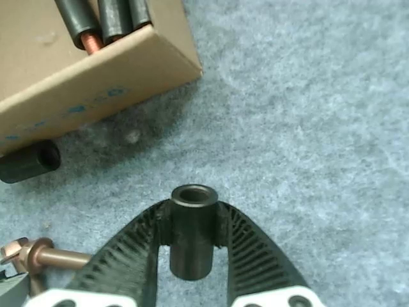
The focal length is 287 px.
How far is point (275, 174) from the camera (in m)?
0.138
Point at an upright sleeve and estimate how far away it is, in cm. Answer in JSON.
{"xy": [192, 245], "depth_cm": 11.1}
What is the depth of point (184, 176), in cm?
15.3
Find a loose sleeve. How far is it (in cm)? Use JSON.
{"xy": [28, 162], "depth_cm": 16.8}
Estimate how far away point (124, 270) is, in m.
0.084
